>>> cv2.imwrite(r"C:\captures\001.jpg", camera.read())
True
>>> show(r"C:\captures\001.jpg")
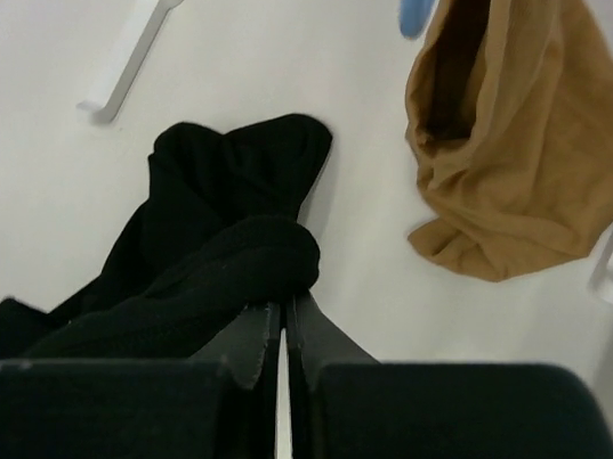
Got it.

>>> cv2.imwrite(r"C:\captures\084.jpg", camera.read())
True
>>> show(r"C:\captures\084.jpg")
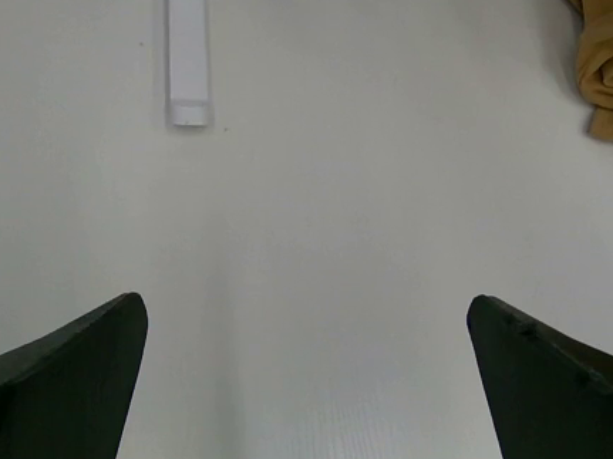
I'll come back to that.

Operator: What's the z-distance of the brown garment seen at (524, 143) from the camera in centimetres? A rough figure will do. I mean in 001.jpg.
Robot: Judging by eye, the brown garment seen at (524, 143) is 33 centimetres from the camera.
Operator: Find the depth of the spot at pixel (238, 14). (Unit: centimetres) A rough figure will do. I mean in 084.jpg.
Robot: The z-distance from the camera to the spot at pixel (238, 14) is 50 centimetres.
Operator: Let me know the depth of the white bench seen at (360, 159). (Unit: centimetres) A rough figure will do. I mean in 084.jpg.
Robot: The white bench seen at (360, 159) is at a depth of 46 centimetres.
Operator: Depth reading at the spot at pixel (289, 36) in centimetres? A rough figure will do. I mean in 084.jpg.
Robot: The photo places the spot at pixel (289, 36) at a depth of 49 centimetres.
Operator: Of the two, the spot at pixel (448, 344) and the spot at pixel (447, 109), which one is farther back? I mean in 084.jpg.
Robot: As for the spot at pixel (448, 344) and the spot at pixel (447, 109), the farther away is the spot at pixel (447, 109).
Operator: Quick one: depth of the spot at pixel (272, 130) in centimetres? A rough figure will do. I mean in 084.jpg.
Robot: The camera sees the spot at pixel (272, 130) at a depth of 46 centimetres.
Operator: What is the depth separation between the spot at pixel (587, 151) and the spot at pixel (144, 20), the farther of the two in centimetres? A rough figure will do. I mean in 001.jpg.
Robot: Measured from the camera, the spot at pixel (144, 20) sits behind the spot at pixel (587, 151) by 15 centimetres.
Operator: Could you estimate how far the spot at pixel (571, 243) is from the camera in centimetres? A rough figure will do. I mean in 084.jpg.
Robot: Looking through the camera, the spot at pixel (571, 243) is about 46 centimetres away.
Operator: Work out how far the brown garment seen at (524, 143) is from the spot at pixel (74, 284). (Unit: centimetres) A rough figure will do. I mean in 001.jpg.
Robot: The actual distance between the brown garment seen at (524, 143) and the spot at pixel (74, 284) is close to 43 centimetres.
